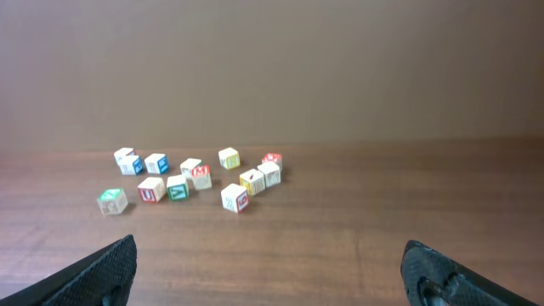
Jaw opening for the cream cube at (235, 196)? In centimetres, please.
The cream cube at (235, 196): about 4.0 centimetres.
